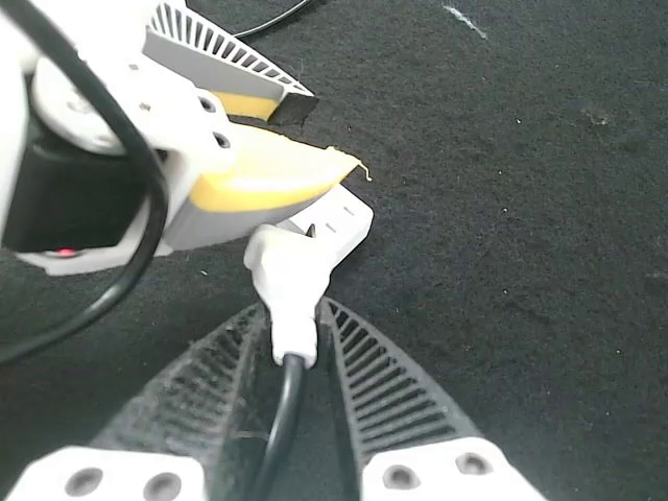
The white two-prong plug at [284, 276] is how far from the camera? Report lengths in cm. 12.2 cm
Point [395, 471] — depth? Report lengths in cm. 7.3 cm
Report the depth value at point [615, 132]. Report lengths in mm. 277 mm
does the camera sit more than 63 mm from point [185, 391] yes
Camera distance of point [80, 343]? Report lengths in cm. 19.1 cm
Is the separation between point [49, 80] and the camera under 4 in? yes
